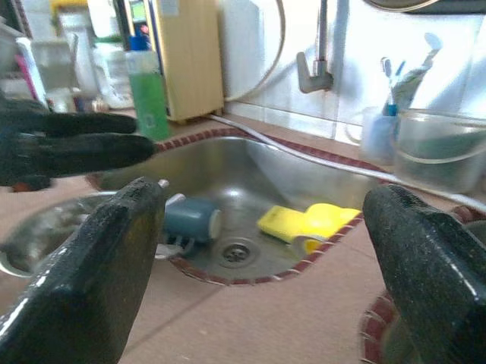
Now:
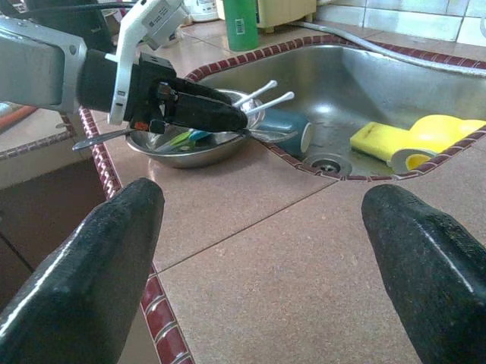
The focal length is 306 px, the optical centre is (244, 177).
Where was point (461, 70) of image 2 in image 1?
[337, 166]
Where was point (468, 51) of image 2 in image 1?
[341, 149]
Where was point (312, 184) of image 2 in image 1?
[198, 292]
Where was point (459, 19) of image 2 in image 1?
[332, 122]
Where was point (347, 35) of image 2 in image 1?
[249, 130]
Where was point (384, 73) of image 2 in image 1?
[281, 163]
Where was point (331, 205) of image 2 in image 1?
[213, 317]
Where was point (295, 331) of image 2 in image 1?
out of view
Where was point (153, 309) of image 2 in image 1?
out of view
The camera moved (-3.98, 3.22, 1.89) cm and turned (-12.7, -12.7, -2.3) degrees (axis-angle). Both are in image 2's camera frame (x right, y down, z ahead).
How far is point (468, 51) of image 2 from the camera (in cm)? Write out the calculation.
Same point in image 1: (341, 149)
Lens distortion: small
With the camera's turn undone = (341, 149) rotated by (12.7, 12.7, 2.3) degrees = (433, 77)
Parallax in x = 433 − 468 = -35 px
Pixels from centre = 433 − 244 = 189 px
Depth = (focal length × move right − pixels from centre × move ahead) ÷ parallax = (306 × (-3.98) − 189 × 1.89) ÷ (-35) = (-1217.88 − 357.21) ÷ (-35) = -1575.09 ÷ (-35) = 45.0 cm
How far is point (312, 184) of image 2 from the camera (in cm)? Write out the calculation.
Same point in image 1: (198, 292)
Lens distortion: small
With the camera's turn undone = (198, 292) rotated by (12.7, 12.7, 2.3) degrees = (264, 218)
Parallax in x = 264 − 312 = -48 px
Pixels from centre = 264 − 244 = 20 px
Depth = (focal length × move right − pixels from centre × move ahead) ÷ parallax = (306 × (-3.98) − 20 × 1.89) ÷ (-48) = (-1217.88 − 37.8) ÷ (-48) = -1255.68 ÷ (-48) = 26.2 cm
